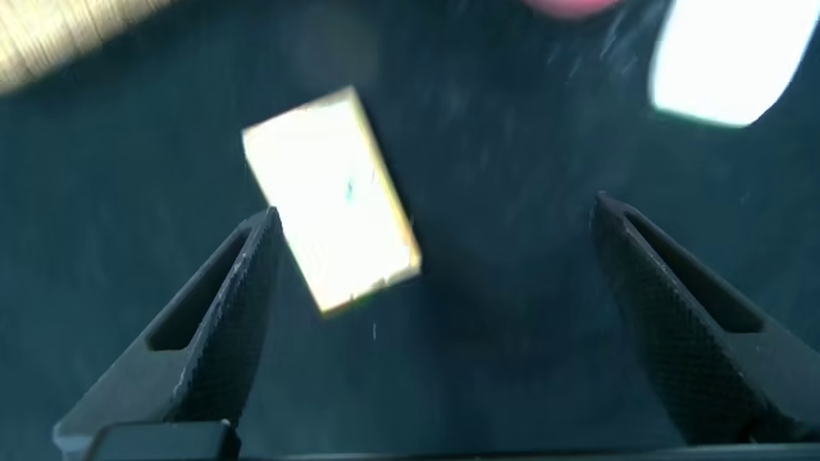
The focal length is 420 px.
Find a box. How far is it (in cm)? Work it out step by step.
Location: (333, 199)
Edge pixels: (294, 109), (371, 292)
Apparent span = sqrt((371 - 294)^2 + (292 - 109)^2) = 199 px
Actual span: about 11.1 cm
Depth = focal length * actual span / apparent span = 420 * 11.1 / 199 = 23.4 cm
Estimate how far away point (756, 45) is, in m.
0.20
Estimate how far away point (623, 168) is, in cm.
23.5
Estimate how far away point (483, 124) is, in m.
0.23
